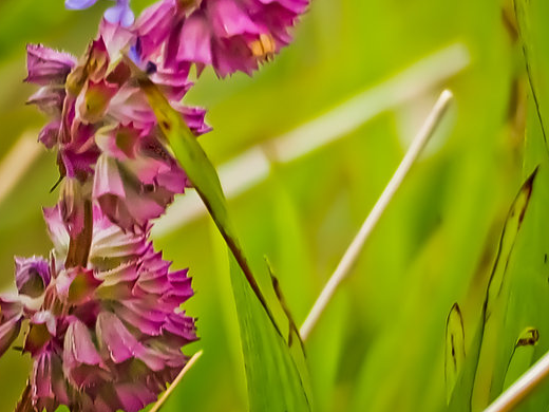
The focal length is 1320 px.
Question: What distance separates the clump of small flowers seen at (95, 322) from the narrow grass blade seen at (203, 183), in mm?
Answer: 23 millimetres

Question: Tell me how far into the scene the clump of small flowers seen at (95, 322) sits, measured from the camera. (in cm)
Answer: 16.8 centimetres

